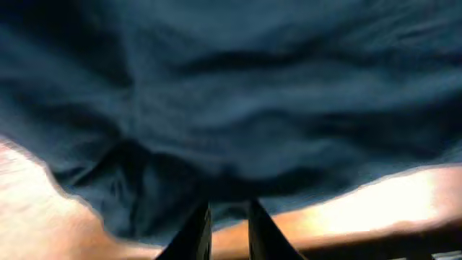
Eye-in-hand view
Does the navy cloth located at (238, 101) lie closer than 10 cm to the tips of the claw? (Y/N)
Y.
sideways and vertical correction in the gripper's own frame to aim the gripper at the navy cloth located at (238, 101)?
Right 0.4 cm / up 3.2 cm.
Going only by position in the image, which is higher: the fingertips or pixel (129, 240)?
The fingertips.
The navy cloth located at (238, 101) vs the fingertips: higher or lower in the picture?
Higher.
